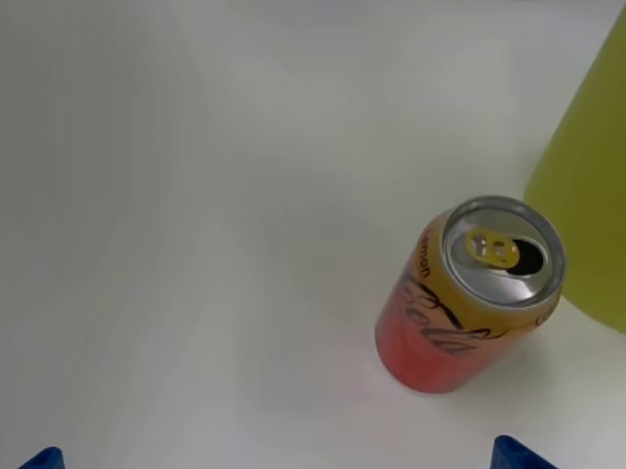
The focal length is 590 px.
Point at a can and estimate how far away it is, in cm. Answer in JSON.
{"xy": [466, 298], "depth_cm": 24.5}
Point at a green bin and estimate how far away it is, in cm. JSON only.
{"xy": [598, 197], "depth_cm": 30.7}
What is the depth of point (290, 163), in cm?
41.7
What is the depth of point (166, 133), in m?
0.409
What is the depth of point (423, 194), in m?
0.422
